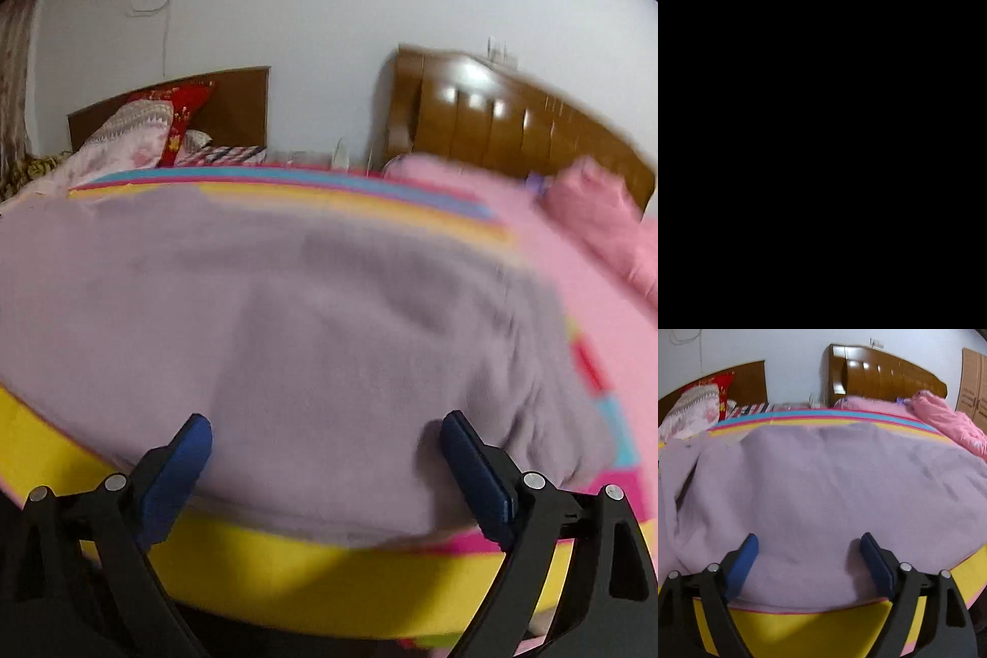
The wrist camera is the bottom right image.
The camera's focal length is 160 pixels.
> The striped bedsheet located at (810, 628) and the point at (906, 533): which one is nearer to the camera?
The striped bedsheet located at (810, 628) is closer to the camera.
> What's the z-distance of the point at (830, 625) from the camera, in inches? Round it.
3 inches or so.
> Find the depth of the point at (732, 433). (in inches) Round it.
That's 12 inches.
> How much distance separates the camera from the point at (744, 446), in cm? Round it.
About 19 centimetres from the camera.
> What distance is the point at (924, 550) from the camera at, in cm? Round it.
Its depth is about 11 centimetres.
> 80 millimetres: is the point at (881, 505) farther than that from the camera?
Yep
